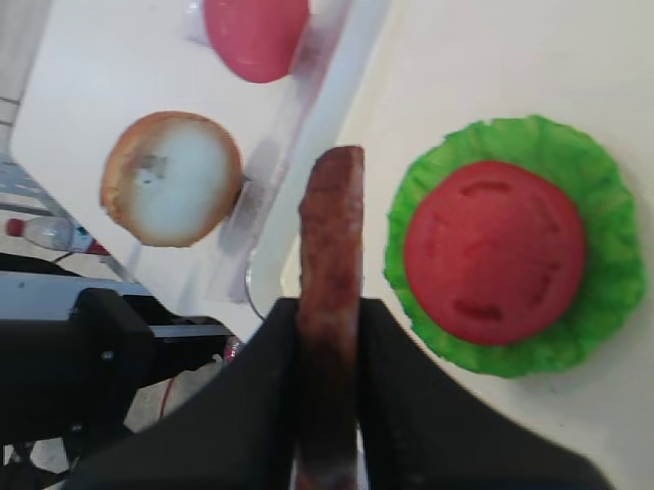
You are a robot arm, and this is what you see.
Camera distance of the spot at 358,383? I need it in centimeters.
That's 10.3cm.
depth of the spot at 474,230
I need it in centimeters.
About 23.6cm from the camera.
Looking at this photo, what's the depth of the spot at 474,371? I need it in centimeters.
The spot at 474,371 sits about 23.7cm away.
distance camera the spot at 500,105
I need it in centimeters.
About 26.7cm.
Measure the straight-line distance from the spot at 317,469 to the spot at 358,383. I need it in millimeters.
Roughly 18mm.
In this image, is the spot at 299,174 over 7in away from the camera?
Yes.
